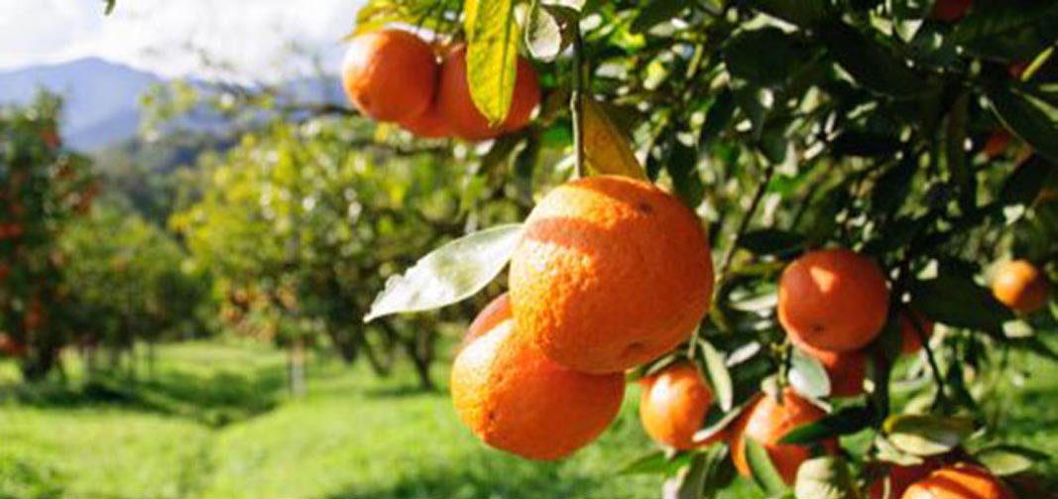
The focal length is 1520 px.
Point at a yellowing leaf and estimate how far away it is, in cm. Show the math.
Location: (606, 145)
Opposite edges: (584, 98), (626, 176)
Size in the image = √((626 − 584)² + (176 − 98)²) = 89 px
Actual size ≈ 3.3 cm
Depth = focal length × actual size / size in the image = 1520 × 3.3 / 89 = 56.4 cm
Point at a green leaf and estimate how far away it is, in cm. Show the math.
Location: (448, 274)
Opposite edges: (364, 317), (521, 233)
Size in the image = √((521 − 364)² + (317 − 233)²) = 178 px
Actual size ≈ 6.5 cm
Depth = focal length × actual size / size in the image = 1520 × 6.5 / 178 = 55.5 cm
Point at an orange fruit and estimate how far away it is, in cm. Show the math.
Location: (611, 274)
Opposite edges: (514, 308), (706, 239)
Size in the image = √((706 − 514)² + (308 − 239)²) = 204 px
Actual size ≈ 7.1 cm
Depth = focal length × actual size / size in the image = 1520 × 7.1 / 204 = 52.9 cm
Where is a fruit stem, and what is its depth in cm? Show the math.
Location: (578, 100)
Opposite edges: (577, 24), (579, 177)
Size in the image = √((579 − 577)² + (177 − 24)²) = 153 px
Actual size ≈ 5.5 cm
Depth = focal length × actual size / size in the image = 1520 × 5.5 / 153 = 54.6 cm
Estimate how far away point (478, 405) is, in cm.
58.6
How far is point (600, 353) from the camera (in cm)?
53.0
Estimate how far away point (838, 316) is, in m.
0.754
